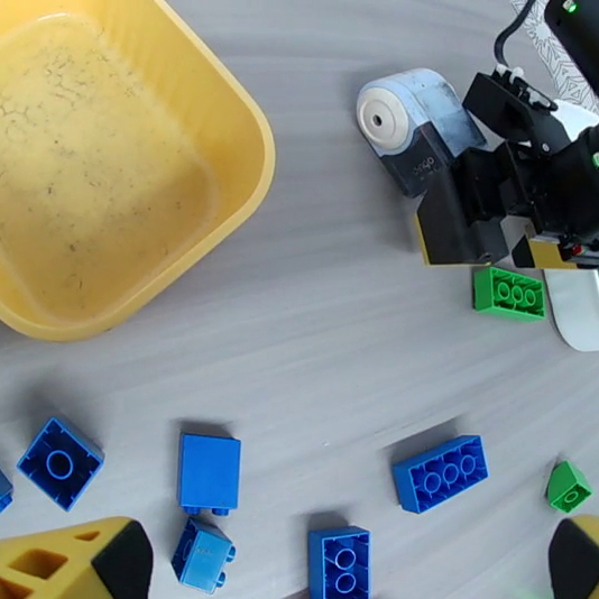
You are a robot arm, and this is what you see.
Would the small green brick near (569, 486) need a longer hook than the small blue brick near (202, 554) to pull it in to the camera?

Yes.

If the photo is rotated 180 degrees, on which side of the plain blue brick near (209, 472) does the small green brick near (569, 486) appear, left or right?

Left.

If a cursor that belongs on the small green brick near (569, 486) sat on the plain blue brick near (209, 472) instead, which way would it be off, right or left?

Left.

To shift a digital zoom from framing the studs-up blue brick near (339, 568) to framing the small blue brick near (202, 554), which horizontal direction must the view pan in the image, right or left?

Left.

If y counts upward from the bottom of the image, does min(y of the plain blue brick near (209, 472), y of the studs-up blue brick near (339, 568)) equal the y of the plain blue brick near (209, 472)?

No.

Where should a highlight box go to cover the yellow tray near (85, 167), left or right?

Left.

